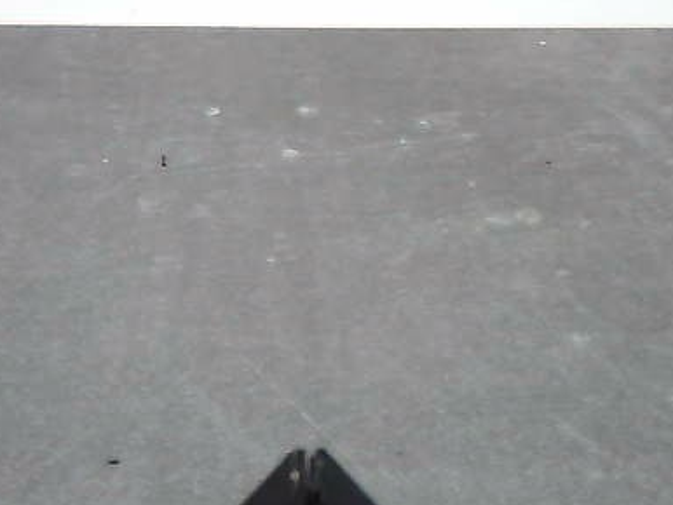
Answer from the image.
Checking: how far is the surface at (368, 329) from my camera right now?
I'd estimate 338 mm.
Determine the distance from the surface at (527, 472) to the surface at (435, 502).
I'd say 37 mm.
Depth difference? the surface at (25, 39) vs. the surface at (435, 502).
385 mm farther.
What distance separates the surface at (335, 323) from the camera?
340 mm from the camera.
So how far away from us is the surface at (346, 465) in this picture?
Its depth is about 269 mm.
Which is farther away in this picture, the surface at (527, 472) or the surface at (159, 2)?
The surface at (159, 2) is the more distant one.
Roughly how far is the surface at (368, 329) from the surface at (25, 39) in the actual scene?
About 452 mm.
